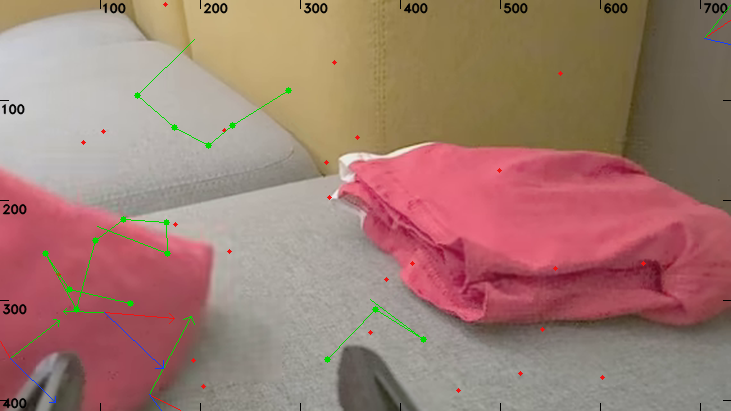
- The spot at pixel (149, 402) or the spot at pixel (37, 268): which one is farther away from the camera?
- I'd go with the spot at pixel (149, 402).
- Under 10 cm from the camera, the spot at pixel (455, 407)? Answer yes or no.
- no
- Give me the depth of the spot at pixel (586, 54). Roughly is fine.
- About 74 cm from the camera.
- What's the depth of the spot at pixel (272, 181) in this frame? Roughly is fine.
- I'd estimate 71 cm.
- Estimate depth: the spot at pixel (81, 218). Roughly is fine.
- Somewhere near 24 cm.
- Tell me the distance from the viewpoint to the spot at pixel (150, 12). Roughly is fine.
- 200 cm, roughly.
